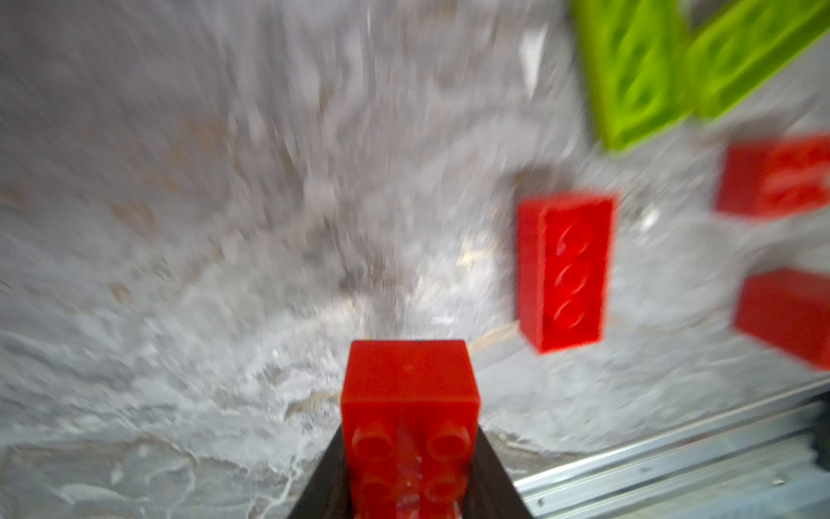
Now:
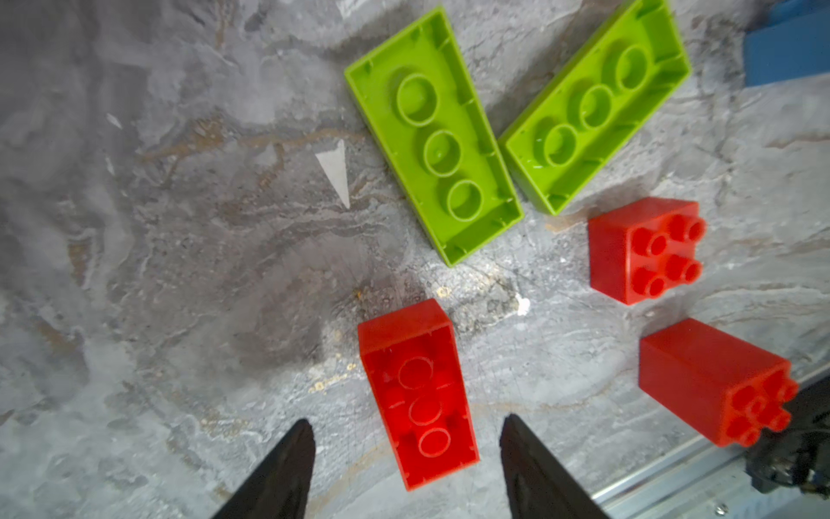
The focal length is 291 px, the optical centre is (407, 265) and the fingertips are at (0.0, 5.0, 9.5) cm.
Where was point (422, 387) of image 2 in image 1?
[575, 256]
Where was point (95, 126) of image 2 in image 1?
out of view
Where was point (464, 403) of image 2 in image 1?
[602, 284]
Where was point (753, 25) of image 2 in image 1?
out of view
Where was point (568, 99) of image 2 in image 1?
[746, 16]
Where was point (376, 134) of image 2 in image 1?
[585, 19]
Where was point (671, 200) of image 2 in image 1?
[809, 134]
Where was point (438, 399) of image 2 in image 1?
[584, 273]
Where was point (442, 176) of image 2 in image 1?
[628, 70]
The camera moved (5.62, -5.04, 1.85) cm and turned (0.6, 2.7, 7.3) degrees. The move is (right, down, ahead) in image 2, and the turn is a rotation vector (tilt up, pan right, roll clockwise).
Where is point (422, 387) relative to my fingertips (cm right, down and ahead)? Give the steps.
Match in image 1: (575, 256)
Lens distortion: small
With the camera's turn undone = (575, 256) rotated by (-0.6, -2.7, -7.3) degrees = (555, 239)
Disparity in y = 239 - 387 = -148 px
Pixels from centre = 239 - 265 = -26 px
Depth = (focal length * move down - pixels from centre * move ahead) / disparity = (291 * (-5.04) - (-26) * 1.85) / (-148) = (-1466.64 - (-48.1)) / (-148) = -1418.54 / (-148) = 9.6 cm
Right of the camera: about 0.5 cm
Down from the camera: about 3.8 cm
From the fingertips = (right, down, depth) - fingertips = (0.5, 3.8, 9.6) - (0.0, 5.0, 9.5) = (0.5, -1.2, 0.1) cm
Between the fingers? maybe
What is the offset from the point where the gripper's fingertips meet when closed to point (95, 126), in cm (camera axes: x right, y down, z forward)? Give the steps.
Match in image 1: out of view, so can't triangulate
Depth: about 7.9 cm
Right of the camera: about -8.5 cm
Down from the camera: about -3.6 cm
From the fingertips = (right, down, depth) - fingertips = (-8.5, -3.6, 7.9) - (0.0, 5.0, 9.5) = (-8.5, -8.6, -1.6) cm
Between the fingers? no
